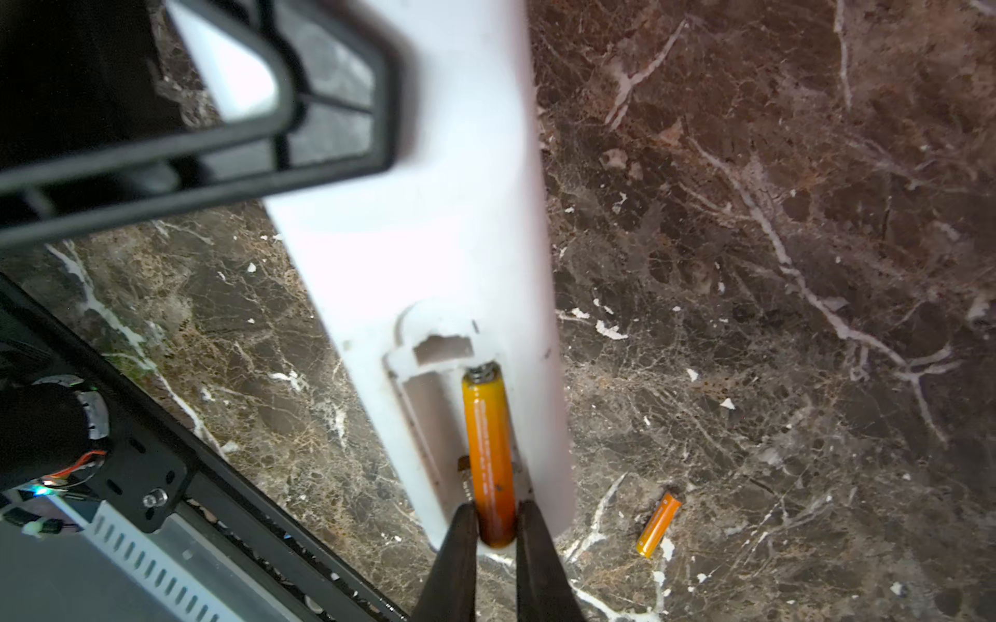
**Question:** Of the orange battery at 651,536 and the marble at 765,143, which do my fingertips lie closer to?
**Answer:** the orange battery

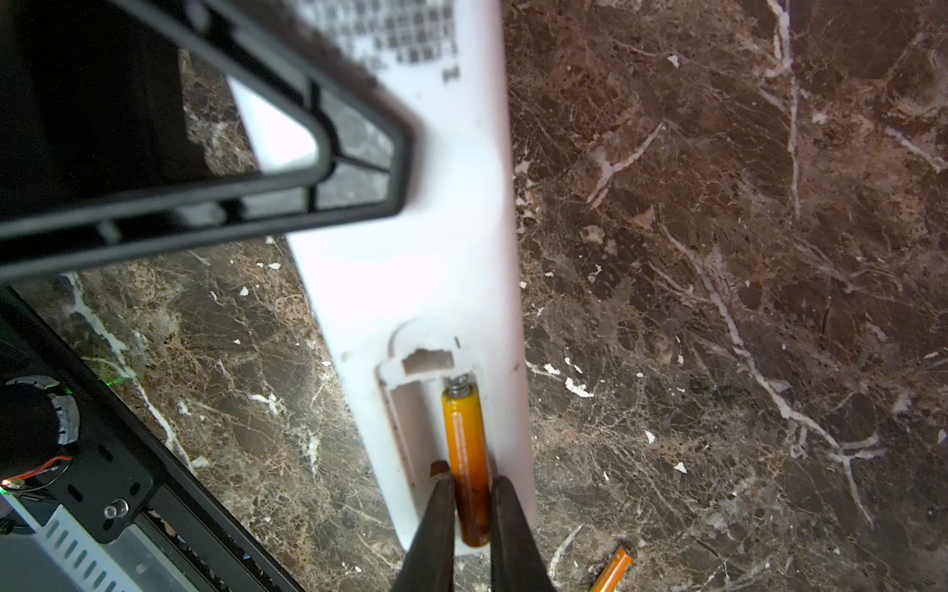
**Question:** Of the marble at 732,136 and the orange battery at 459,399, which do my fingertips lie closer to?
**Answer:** the orange battery

